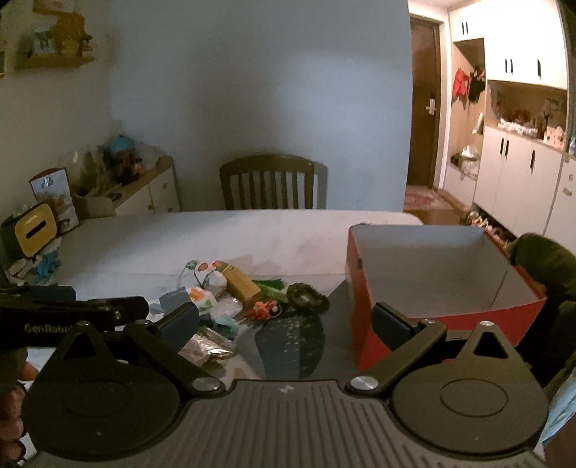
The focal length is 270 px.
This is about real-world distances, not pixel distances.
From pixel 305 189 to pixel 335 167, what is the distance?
223mm

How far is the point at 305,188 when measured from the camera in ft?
4.13

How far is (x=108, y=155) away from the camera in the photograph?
110.2cm

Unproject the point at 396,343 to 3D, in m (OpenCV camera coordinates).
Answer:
(0.046, 0.047, 0.102)

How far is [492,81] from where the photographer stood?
62.65 inches

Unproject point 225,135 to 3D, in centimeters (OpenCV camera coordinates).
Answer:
(-30.9, -49.3, 125.7)

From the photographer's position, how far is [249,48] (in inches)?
41.14

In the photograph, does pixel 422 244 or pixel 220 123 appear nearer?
pixel 422 244

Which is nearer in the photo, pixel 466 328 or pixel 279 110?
pixel 466 328

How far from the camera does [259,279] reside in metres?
0.48

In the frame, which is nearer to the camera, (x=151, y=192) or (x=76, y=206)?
(x=76, y=206)

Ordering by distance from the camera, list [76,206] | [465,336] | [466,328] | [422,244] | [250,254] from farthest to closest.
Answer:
[76,206], [250,254], [422,244], [466,328], [465,336]

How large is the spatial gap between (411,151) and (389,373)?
10.348 ft

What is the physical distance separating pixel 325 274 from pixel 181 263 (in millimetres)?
299

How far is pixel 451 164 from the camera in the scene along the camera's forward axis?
2.54 metres

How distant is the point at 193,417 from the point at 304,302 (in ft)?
1.27

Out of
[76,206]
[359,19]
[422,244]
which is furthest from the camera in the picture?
[359,19]

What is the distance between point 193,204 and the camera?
4.702 feet

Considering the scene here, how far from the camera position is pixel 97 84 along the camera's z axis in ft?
3.16

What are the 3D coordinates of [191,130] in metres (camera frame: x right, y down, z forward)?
(-0.486, -0.525, 1.238)

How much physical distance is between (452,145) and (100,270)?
3211mm

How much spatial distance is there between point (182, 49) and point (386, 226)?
1.28 metres

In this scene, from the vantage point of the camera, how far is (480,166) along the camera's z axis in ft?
6.56
